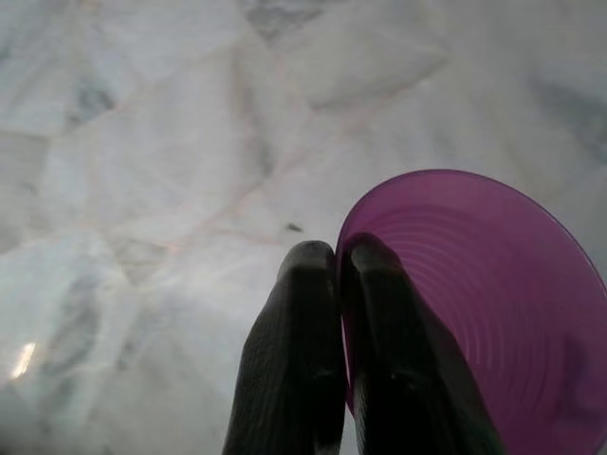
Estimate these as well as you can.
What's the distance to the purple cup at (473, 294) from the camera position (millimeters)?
134 millimetres
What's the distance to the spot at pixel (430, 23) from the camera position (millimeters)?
763 millimetres
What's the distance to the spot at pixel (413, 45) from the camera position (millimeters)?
756 millimetres
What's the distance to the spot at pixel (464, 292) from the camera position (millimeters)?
136 millimetres
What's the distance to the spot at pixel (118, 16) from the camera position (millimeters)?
800 millimetres
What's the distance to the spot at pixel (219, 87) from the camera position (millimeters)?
772 millimetres
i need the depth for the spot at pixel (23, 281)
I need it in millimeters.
827 millimetres
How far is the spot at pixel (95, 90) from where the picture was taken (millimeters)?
802 millimetres
